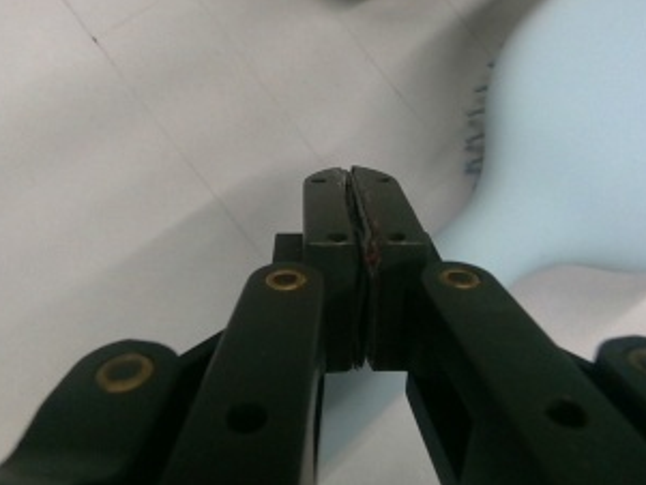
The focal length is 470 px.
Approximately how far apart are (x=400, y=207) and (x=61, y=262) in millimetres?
90

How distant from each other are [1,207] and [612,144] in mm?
150

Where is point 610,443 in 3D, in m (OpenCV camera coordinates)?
(0.029, 0.020, 0.047)

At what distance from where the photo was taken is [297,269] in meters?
0.080

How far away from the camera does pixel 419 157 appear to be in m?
0.134

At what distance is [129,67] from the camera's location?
0.128m

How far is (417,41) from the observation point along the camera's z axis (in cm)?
13.6

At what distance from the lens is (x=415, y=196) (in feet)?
0.435

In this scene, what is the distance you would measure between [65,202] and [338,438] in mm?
97

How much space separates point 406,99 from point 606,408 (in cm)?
10.3

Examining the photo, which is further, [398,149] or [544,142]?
[398,149]

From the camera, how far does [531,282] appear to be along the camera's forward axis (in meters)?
0.134

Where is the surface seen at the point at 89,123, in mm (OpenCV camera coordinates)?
(-63, -32, 126)

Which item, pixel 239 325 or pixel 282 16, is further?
pixel 282 16

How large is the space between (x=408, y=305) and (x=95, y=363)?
0.162 feet

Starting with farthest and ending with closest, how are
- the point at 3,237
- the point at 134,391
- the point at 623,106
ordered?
the point at 3,237 → the point at 623,106 → the point at 134,391

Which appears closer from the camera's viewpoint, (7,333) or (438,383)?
(438,383)

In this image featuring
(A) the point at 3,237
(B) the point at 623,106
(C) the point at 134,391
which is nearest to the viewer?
(C) the point at 134,391

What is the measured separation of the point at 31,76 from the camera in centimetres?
12.5

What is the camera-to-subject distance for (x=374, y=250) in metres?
0.083

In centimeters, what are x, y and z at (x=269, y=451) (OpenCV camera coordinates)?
(-0.5, 2.1, 4.7)

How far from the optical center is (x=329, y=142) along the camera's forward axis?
0.431ft

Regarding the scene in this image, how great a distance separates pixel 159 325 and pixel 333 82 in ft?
0.271
